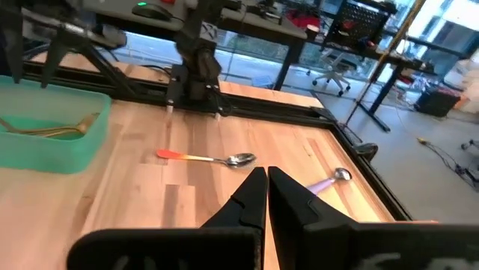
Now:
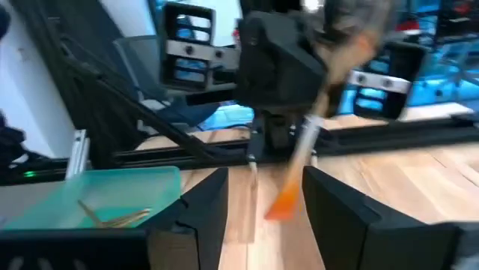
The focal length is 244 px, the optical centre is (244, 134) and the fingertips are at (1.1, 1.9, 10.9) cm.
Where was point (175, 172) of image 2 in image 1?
[105, 100]
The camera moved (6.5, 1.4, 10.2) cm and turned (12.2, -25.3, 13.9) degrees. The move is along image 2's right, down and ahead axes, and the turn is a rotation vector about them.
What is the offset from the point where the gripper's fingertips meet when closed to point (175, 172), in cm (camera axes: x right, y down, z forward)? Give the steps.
Same point in image 1: (105, 100)
Lens distortion: small
Without the rotation = (105, 100) rotated by (-12.2, 25.3, -13.9) degrees = (227, 171)
Parallax in x = 227 - 175 = 52 px
Pixels from centre = 227 - 244 = -17 px
Depth = (focal length × move right - pixels from centre × move ahead) / parallax = (244 × 6.5 - (-17) × 10.2) / 52 = (1586 - (-173.4)) / 52 = 1759.4 / 52 = 33.8 cm
Right of the camera = (x - centre x) × depth / focal length = (175 - 244) × 33.8 / 244 = -9.6 cm
Down from the camera = (y - centre y) × depth / focal length = (172 - 134) × 33.8 / 244 = 5.3 cm
Offset = (right, down, depth) - fingertips = (-9.6, 5.3, 33.8) - (1.1, 1.9, 10.9) = (-10.7, 3.4, 22.9) cm
Would the fingertips close on that exact spot? no
